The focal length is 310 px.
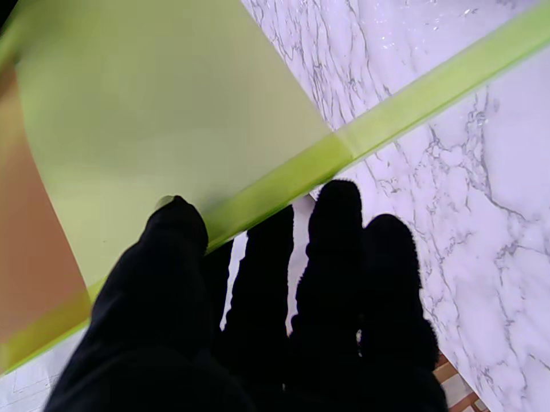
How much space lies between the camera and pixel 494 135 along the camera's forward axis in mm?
231

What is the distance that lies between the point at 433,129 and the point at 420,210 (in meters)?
0.096

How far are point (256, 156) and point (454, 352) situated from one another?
15.04 inches

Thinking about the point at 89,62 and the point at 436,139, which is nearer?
the point at 89,62

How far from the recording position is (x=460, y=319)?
13.83 inches

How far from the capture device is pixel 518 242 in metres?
0.246

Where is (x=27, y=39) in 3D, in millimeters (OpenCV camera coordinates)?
(-158, -107, 186)

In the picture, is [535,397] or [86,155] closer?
[86,155]

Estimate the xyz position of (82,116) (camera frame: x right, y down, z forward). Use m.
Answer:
(-0.110, -0.051, 0.169)

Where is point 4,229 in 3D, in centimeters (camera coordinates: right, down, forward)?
(-15.1, 1.3, 15.7)

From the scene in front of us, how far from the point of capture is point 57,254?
0.496ft

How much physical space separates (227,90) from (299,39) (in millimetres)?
353

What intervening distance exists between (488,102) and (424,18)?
0.079m

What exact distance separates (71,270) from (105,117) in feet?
0.280

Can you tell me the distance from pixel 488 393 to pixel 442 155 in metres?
0.267

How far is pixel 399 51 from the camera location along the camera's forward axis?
0.284 meters

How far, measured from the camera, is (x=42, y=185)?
16.2cm

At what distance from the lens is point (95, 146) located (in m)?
0.164

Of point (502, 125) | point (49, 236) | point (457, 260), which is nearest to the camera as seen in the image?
point (49, 236)

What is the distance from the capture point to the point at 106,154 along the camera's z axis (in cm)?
16.2

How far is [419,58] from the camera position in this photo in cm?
26.6

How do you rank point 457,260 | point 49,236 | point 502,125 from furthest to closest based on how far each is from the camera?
point 457,260 → point 502,125 → point 49,236
